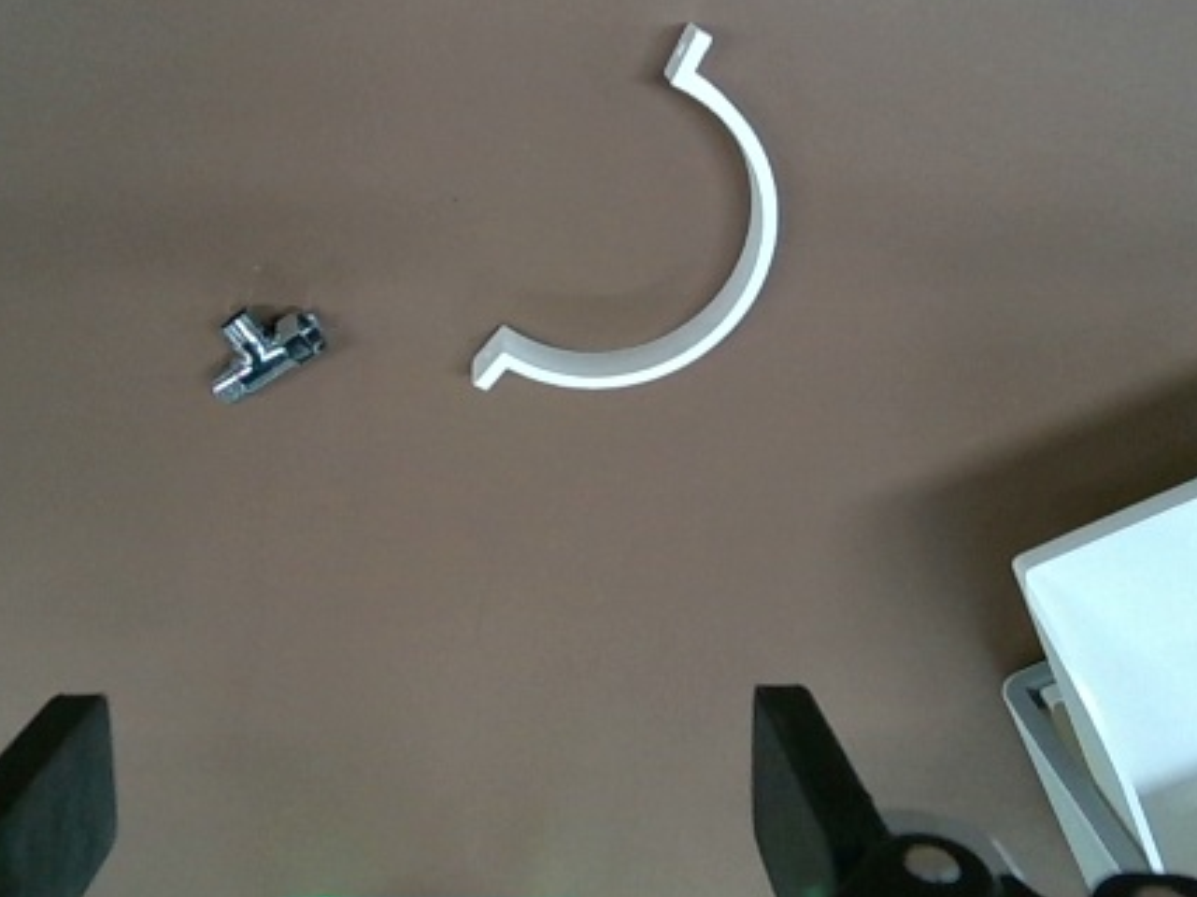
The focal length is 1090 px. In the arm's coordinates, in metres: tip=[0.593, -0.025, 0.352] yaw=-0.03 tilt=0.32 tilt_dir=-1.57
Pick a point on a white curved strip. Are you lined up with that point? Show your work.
White curved strip: at (564, 368)
Going straight down, the gripper lands at: (472, 129)
Error right in the image ~ 0.040 m
Error up in the image ~ -0.115 m
Image right, in the arm's axes = (cos(yaw), sin(yaw)) = (cos(-0.03), sin(-0.03)) = (1.000, -0.030)
Image up, in the arm's axes = (-sin(yaw), cos(yaw)) = (0.030, 1.000)
Move = error right * image right + error up * image up = 0.040 * (1.000, -0.030) + (-0.115) * (0.030, 1.000) = (0.037, -0.116) m
Target = tip + move = (0.593, -0.025) + (0.037, -0.116) = (0.630, -0.141) m
Distance to move = sqrt(0.037**2 + (-0.116)**2) = 0.122 m
Lined up (within 0.02 m)? 0.122 >= 0.02, so no
